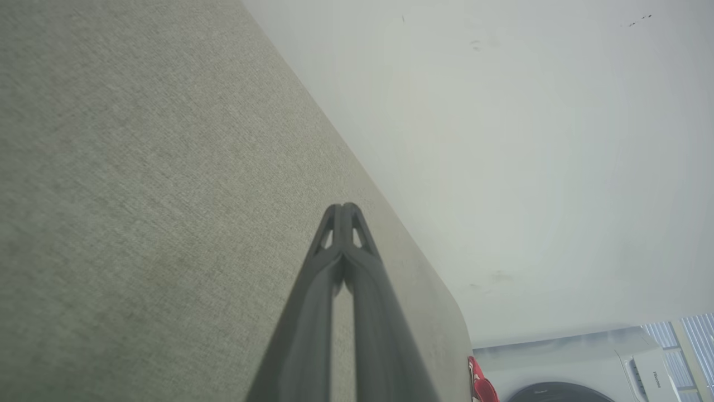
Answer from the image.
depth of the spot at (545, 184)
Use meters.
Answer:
Roughly 0.670 meters.
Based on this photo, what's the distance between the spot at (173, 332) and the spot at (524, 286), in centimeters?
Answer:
My estimate is 106.1 centimeters.
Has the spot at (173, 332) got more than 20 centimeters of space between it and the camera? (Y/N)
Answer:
N
